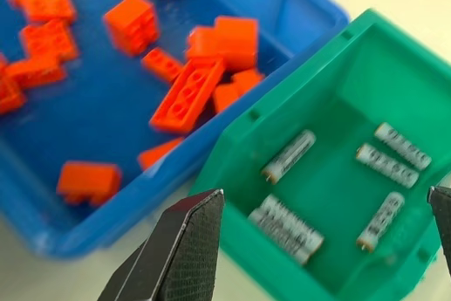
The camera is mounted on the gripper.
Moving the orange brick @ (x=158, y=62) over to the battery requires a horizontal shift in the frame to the right.
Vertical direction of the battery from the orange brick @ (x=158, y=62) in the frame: down
